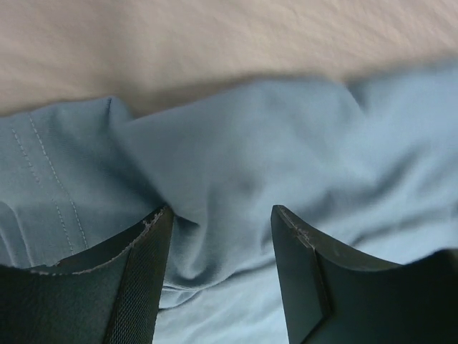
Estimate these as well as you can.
| remaining stroke from the fingertips to the cloth near (358, 157) | 5.2 cm |
| required lateral move for the cloth near (358, 157) | Right |
